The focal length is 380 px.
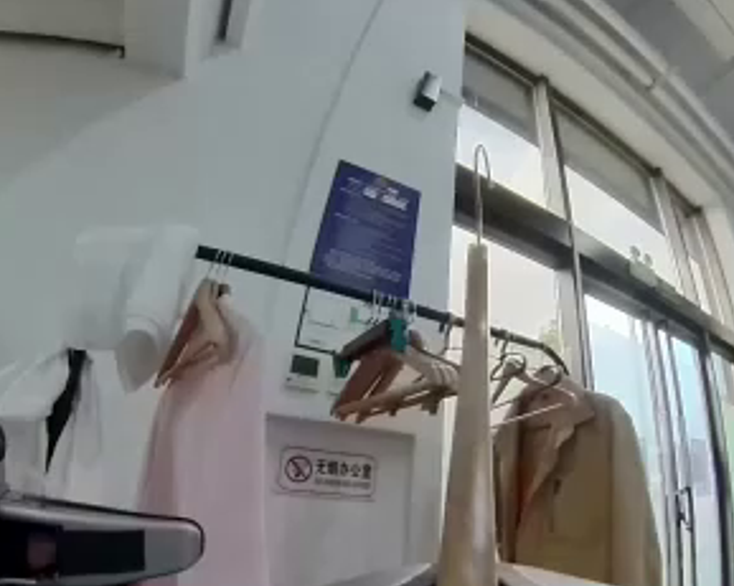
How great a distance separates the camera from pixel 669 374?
2.16 m

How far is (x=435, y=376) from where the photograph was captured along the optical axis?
524mm

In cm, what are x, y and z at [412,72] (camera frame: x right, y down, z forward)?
(17.4, -105.8, 178.5)

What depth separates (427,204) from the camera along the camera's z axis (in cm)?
140.1

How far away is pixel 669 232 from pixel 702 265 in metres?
0.64

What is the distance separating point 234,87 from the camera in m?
1.39

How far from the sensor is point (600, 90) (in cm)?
309.3

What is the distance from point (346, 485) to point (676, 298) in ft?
9.38

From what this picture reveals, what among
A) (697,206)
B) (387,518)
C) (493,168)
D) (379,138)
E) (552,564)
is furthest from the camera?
(697,206)

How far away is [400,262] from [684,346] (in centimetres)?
275.8

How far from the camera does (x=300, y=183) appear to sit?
127.1 cm

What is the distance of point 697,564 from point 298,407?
9.857ft

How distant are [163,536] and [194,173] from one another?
1.19m

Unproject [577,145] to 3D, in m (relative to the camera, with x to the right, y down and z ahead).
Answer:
(1.808, -1.417, 3.126)

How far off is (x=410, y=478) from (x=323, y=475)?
0.765ft

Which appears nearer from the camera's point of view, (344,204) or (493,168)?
(344,204)

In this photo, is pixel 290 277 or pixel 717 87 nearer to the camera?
pixel 290 277

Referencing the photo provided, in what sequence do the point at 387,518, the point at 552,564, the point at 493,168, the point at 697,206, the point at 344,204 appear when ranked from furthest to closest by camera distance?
1. the point at 697,206
2. the point at 493,168
3. the point at 344,204
4. the point at 387,518
5. the point at 552,564

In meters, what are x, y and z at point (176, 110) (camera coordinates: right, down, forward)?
(-0.643, -0.616, 1.269)

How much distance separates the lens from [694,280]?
2.93m

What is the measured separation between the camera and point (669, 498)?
5.776 feet

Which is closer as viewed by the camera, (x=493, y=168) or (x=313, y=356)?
(x=313, y=356)

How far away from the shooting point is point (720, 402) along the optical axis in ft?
7.42
